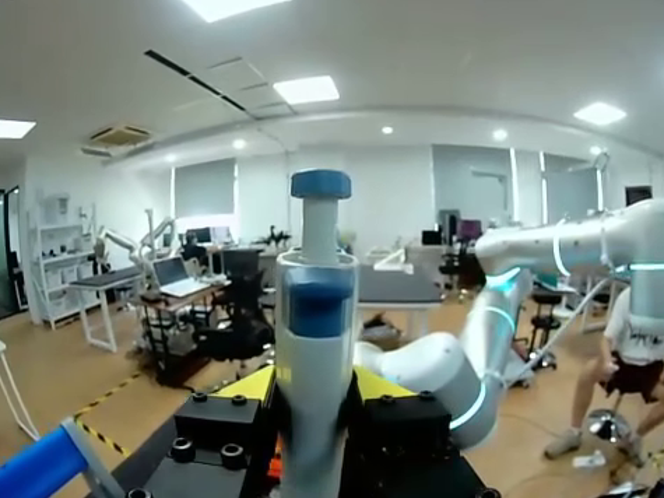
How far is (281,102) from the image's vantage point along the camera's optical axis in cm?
316.5

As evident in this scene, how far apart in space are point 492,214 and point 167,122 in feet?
18.108

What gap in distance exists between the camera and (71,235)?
11.009 ft

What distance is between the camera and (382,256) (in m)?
3.603

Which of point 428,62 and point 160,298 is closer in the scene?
point 160,298

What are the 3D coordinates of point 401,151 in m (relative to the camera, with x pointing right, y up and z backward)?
(1.259, 1.730, -5.009)

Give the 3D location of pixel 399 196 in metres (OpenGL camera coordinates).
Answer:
(1.185, 0.922, -5.093)

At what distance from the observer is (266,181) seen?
17.414 feet

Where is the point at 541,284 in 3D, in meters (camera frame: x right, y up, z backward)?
(1.762, -0.275, -2.025)

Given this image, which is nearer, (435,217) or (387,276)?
(387,276)

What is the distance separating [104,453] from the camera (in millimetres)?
1042

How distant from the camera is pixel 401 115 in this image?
340.0 centimetres

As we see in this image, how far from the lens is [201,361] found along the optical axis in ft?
7.830

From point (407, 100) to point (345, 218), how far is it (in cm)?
251.2

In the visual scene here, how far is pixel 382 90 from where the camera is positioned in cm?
289.4

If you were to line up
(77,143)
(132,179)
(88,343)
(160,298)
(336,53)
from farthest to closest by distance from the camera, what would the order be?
(132,179) > (77,143) > (88,343) > (336,53) > (160,298)

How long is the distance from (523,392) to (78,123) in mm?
5136

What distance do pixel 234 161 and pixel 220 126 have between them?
161.8cm

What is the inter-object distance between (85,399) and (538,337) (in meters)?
4.304

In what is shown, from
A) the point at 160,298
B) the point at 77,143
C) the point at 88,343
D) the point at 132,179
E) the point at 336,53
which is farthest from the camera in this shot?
the point at 132,179

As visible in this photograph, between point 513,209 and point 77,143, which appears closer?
point 77,143

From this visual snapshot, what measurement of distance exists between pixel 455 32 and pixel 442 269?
3.417m

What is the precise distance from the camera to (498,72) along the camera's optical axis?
6.897 ft
